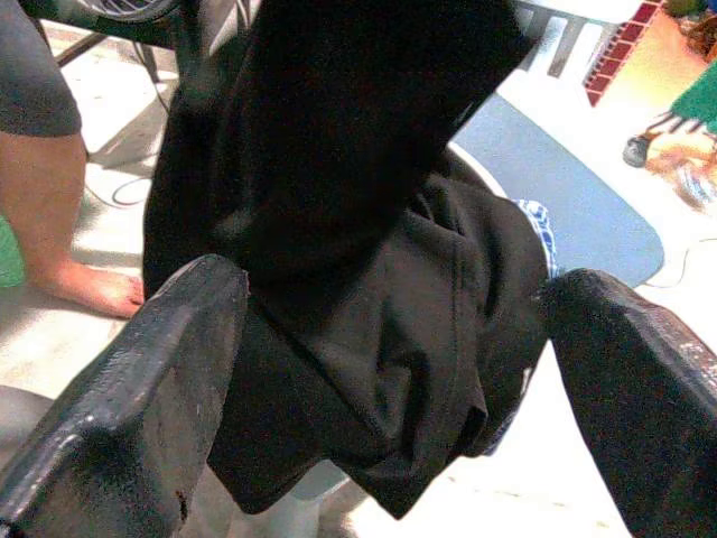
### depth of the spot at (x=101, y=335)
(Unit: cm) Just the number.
88.1

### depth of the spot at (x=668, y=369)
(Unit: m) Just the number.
0.065

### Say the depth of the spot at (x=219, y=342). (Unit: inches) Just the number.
3.2

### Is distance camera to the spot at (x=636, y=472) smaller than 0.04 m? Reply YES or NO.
NO

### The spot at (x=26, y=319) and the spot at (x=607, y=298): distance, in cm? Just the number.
105.2

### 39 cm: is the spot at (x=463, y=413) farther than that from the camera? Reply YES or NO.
NO

